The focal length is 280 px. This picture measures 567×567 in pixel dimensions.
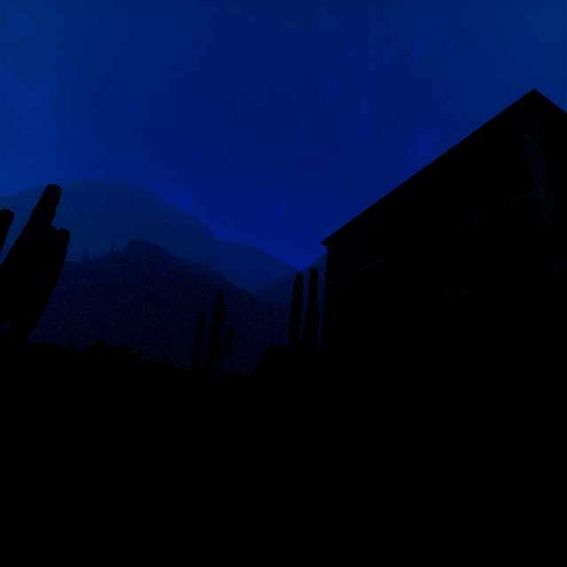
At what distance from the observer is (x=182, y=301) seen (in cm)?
3180

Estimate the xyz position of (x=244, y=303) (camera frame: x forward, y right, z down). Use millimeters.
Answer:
(36094, -4906, 2538)

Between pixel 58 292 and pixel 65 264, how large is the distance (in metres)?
7.72

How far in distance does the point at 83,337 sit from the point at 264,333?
1774 cm

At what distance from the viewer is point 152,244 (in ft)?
150

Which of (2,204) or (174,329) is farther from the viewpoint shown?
(2,204)

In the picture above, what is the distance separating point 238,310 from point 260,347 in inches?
218

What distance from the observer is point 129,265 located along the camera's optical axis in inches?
1510

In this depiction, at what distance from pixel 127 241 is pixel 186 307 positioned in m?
47.8

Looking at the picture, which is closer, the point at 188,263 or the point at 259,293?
the point at 188,263

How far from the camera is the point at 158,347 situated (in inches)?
994

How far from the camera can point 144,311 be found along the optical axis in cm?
2966

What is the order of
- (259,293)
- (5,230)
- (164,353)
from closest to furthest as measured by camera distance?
(5,230)
(164,353)
(259,293)

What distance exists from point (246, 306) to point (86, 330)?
1672cm

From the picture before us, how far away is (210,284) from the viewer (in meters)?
35.7

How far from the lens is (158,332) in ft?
90.6

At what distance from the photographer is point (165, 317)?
96.9ft

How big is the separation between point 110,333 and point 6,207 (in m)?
68.2

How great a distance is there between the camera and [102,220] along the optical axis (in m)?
75.9

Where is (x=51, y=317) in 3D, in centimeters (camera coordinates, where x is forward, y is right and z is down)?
(2764, -2259, 333)

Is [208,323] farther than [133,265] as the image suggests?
No

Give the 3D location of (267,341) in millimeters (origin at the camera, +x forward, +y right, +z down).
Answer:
(32812, -1897, 6716)

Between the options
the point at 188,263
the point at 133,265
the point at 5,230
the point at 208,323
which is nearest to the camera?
the point at 5,230
